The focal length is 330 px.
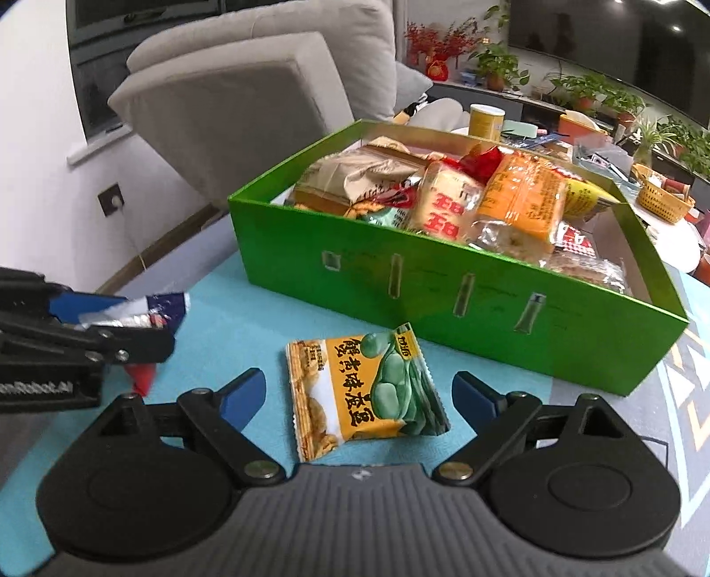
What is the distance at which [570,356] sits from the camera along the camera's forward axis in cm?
15.4

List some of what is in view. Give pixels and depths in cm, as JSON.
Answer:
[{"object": "green snack box", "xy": [444, 293], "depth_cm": 16.5}]

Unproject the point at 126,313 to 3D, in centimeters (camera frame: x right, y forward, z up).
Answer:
(-12.3, 14.3, -0.9)

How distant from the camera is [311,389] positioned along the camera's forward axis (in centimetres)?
15.4

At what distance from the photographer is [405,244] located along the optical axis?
156mm

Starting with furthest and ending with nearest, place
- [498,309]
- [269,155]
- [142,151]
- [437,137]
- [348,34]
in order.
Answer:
[142,151] > [269,155] > [348,34] > [437,137] > [498,309]

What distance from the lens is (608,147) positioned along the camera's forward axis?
0.634m

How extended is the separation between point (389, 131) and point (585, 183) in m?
0.200

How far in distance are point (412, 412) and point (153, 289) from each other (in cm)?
21.5

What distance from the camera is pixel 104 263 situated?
854 millimetres

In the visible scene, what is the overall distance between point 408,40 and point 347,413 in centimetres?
244.3

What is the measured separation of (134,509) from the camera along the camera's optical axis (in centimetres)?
3.6

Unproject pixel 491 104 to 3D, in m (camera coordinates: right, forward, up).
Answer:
(0.866, 1.764, 1.253)

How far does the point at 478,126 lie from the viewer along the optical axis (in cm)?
67.2

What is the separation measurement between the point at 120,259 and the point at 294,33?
38.12 inches

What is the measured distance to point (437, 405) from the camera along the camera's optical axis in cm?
14.5

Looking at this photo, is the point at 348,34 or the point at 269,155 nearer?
the point at 348,34

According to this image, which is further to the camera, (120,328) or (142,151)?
(142,151)
